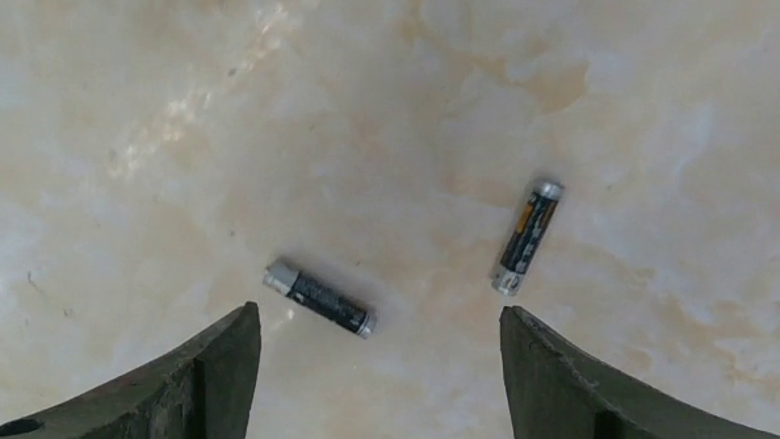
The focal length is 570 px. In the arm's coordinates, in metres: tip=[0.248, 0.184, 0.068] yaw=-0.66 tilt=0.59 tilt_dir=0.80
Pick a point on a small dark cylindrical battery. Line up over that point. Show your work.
Small dark cylindrical battery: at (298, 285)
Going straight down, the gripper lands at: (370, 255)
Gap right in the image ~ -0.025 m
Gap up in the image ~ -0.010 m
Image right, in the arm's axes = (cos(yaw), sin(yaw)) = (cos(-0.66), sin(-0.66)) = (0.790, -0.613)
Image up, in the arm's axes = (-sin(yaw), cos(yaw)) = (0.613, 0.790)
Move = gap right * image right + gap up * image up = -0.025 * (0.790, -0.613) + (-0.010) * (0.613, 0.790) = (-0.026, 0.007) m
New position = tip + move = (0.248, 0.184) + (-0.026, 0.007) = (0.222, 0.191) m
Distance to move = sqrt((-0.026)**2 + 0.007**2) = 0.027 m
Lined up before moving (within 0.02 m)? 0.027 >= 0.02, so no
